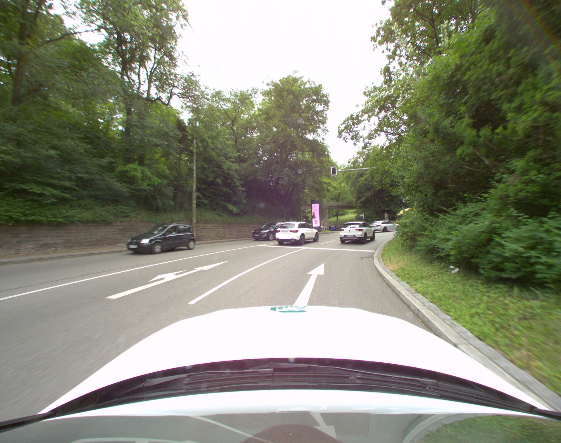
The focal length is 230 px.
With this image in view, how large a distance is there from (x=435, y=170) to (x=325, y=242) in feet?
41.5

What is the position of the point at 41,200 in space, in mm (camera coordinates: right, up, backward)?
(-12789, 1102, -12427)

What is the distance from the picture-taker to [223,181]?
83.1ft

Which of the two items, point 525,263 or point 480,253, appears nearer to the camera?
point 525,263

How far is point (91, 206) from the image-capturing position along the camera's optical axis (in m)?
14.2

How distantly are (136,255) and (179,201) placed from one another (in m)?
9.91

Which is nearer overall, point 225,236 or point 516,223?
point 516,223

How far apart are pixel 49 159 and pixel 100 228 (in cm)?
443

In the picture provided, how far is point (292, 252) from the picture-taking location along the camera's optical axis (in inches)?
466

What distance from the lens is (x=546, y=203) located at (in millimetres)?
3282

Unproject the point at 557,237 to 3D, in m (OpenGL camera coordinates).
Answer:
(3.40, -0.19, -2.71)

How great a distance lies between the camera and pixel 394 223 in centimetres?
925

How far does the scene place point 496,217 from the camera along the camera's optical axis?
3.56 meters

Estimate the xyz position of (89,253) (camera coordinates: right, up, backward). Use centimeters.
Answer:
(-868, -142, -1049)

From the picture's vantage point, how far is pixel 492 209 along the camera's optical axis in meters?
3.87

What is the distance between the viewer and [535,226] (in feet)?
9.75

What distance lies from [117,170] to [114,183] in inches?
73.0

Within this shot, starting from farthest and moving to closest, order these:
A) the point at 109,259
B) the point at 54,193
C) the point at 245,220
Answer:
1. the point at 245,220
2. the point at 54,193
3. the point at 109,259

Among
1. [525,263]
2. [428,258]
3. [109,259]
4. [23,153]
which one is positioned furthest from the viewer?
[23,153]

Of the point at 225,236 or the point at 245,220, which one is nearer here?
the point at 225,236

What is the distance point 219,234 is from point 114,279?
17.0m

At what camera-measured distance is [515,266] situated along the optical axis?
3325 millimetres

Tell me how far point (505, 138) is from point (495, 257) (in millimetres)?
1936
